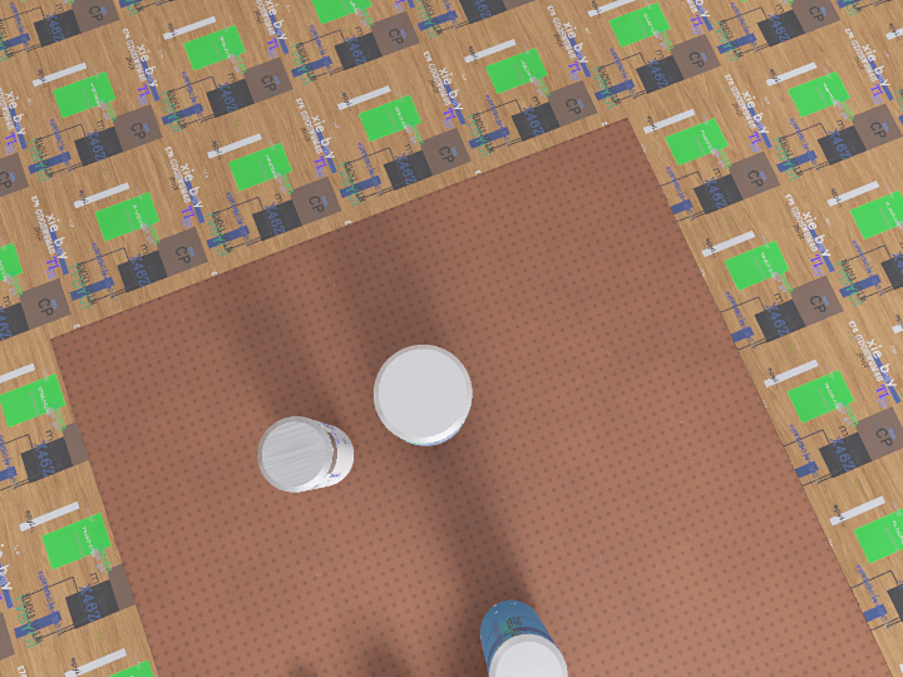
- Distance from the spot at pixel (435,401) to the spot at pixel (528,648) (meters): 0.182 m
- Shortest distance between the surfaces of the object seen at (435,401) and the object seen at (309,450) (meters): 0.036 m
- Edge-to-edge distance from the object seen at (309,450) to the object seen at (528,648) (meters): 0.167 m
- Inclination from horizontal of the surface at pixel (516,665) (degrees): 0°
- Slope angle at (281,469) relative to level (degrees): 0°
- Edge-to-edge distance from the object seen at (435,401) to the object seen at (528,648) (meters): 0.143 m
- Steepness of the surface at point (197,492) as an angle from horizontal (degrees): 0°
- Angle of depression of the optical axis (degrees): 81°
